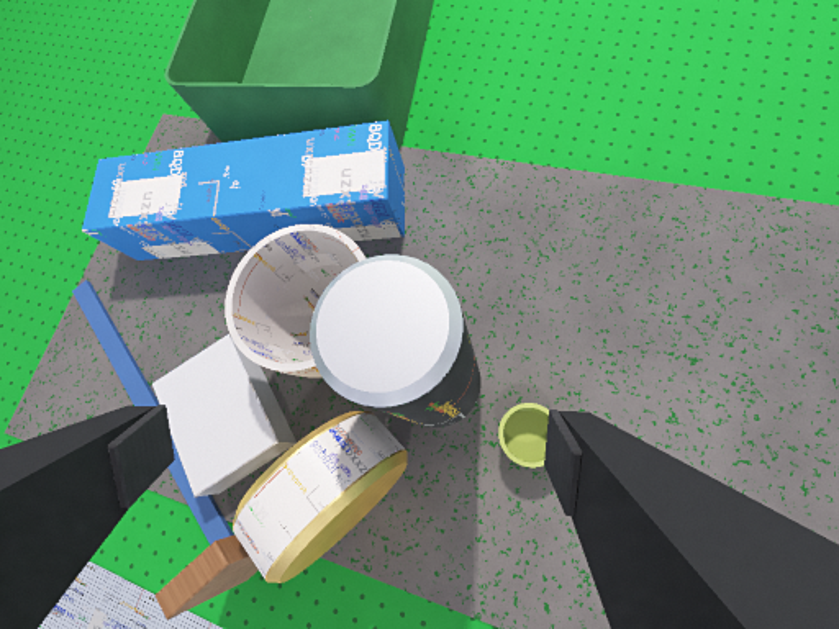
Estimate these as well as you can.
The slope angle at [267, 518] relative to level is 16°.
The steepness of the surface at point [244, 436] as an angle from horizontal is 0°.
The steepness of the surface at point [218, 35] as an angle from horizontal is 90°.
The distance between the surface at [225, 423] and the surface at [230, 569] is 8.1cm.
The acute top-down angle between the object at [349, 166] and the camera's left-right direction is 0°.
